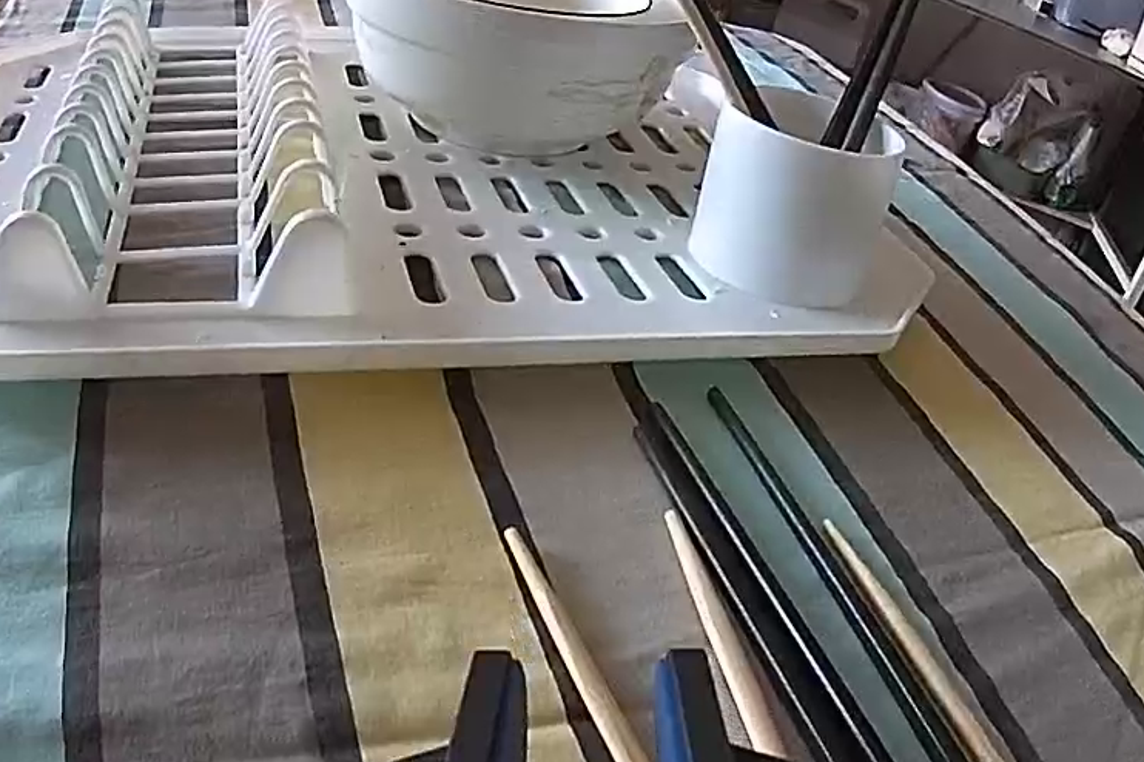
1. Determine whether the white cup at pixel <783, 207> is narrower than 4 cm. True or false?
False
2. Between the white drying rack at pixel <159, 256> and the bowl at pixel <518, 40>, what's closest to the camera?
Going with the white drying rack.
